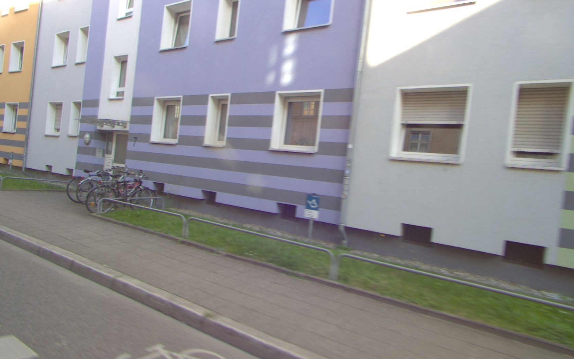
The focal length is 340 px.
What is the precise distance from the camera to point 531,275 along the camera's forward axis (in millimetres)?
5355

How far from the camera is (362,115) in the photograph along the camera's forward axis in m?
6.92

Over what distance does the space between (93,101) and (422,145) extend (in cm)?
1136

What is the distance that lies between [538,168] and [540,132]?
70 centimetres

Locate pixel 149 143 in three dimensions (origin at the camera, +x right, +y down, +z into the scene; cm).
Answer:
(-427, -108, 1056)

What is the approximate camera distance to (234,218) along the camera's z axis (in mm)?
8622

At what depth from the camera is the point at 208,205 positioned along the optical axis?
31.2 ft

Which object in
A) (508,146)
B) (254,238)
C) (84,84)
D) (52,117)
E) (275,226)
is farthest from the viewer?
(52,117)

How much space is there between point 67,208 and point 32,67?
10.4m

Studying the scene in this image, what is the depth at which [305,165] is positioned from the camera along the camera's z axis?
24.9 feet

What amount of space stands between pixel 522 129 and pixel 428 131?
2.72m

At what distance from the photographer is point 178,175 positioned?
9784 millimetres

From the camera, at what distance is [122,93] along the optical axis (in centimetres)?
1251

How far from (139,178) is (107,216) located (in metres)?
3.27

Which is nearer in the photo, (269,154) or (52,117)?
(269,154)

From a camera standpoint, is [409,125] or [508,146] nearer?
[508,146]

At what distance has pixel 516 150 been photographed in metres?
5.70

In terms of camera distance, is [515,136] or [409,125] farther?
[409,125]

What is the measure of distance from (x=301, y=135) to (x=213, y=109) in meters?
2.78

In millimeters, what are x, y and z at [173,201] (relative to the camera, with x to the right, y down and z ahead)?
(-3343, 630, 9952)

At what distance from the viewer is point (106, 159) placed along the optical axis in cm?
1266

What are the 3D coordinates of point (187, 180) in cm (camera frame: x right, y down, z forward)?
(-282, 2, 960)

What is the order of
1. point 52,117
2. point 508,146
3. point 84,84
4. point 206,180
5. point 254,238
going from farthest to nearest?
point 52,117 > point 84,84 > point 206,180 > point 254,238 > point 508,146
